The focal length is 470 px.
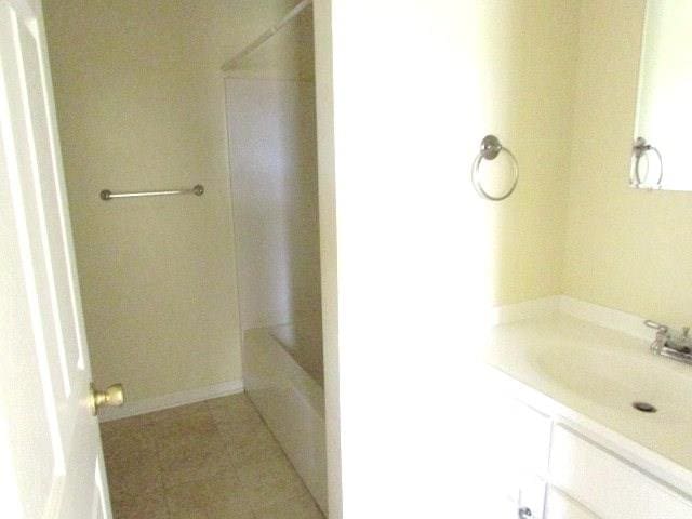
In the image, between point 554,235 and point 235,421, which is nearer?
point 554,235

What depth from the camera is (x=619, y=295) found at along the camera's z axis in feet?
5.10

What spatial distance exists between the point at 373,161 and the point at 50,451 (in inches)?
38.9

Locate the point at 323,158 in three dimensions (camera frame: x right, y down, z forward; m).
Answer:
(-0.06, -0.28, 1.32)

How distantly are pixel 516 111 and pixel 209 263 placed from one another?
185 centimetres

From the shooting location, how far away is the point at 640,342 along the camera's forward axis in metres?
1.47

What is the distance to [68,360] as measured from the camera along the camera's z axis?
2.74 feet

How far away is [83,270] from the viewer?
2416 millimetres

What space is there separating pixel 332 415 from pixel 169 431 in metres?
1.43

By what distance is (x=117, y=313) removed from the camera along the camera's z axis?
8.32 ft

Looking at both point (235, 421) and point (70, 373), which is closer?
point (70, 373)

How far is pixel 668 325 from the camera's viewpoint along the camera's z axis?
1413 mm

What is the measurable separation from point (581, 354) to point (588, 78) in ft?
2.97

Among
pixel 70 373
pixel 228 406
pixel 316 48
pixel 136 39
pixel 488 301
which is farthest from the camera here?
pixel 228 406

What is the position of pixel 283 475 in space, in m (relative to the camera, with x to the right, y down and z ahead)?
(-0.28, 0.98, 2.15)

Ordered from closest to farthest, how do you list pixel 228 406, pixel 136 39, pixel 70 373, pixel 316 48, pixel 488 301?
pixel 70 373, pixel 316 48, pixel 488 301, pixel 136 39, pixel 228 406

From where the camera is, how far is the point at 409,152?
137 cm

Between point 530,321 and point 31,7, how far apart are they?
1615 millimetres

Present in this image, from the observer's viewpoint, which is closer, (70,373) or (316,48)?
(70,373)

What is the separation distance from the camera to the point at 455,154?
1444 mm

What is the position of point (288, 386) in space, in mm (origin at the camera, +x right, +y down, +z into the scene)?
(-269, 591, 2201)

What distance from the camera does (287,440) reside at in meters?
2.25

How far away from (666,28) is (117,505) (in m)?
2.59
